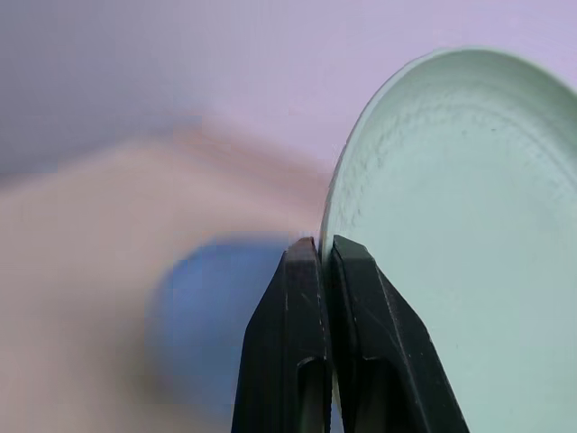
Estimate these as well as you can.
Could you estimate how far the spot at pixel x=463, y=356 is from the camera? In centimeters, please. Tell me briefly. The camera sees the spot at pixel x=463, y=356 at a depth of 12.6 centimeters.
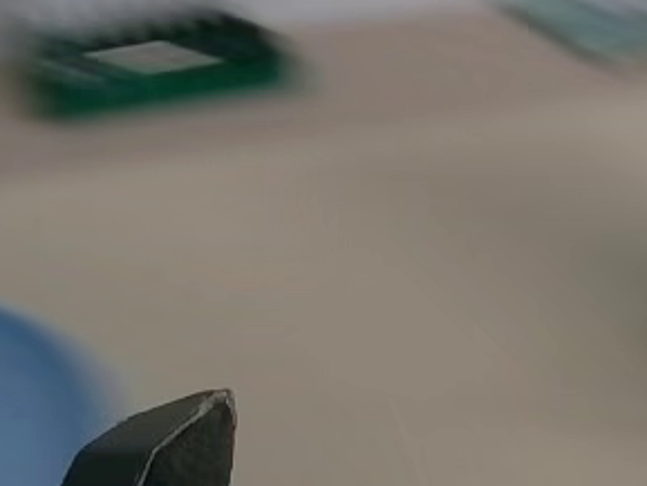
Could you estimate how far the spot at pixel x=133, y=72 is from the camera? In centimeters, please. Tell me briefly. The camera sees the spot at pixel x=133, y=72 at a depth of 52.4 centimeters.
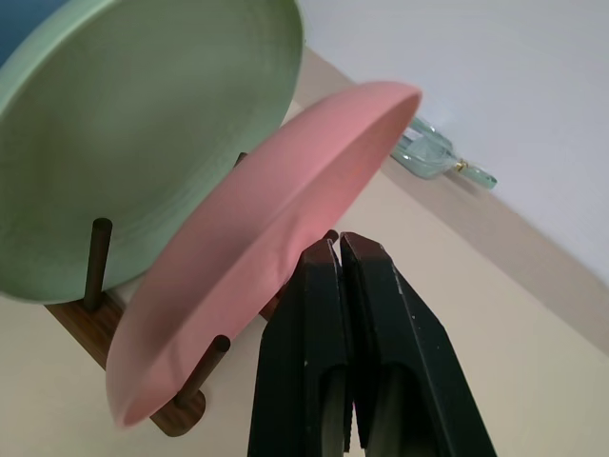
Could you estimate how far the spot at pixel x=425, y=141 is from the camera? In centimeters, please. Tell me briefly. The camera sees the spot at pixel x=425, y=141 at a depth of 54.9 centimeters.
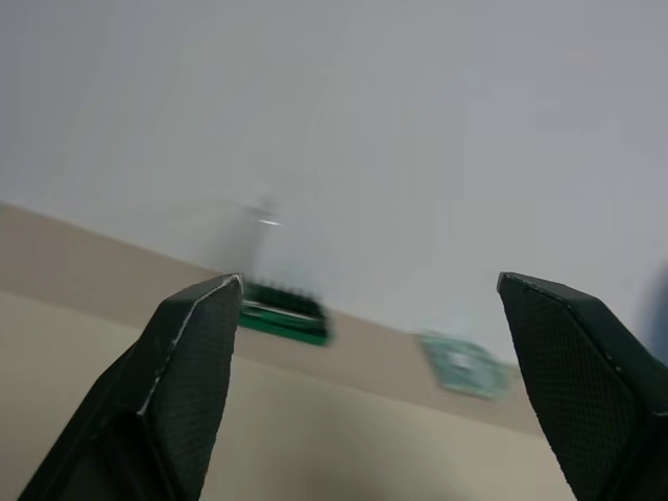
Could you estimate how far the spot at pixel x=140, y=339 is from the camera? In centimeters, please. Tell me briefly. The camera sees the spot at pixel x=140, y=339 at a depth of 6.7 centimeters.
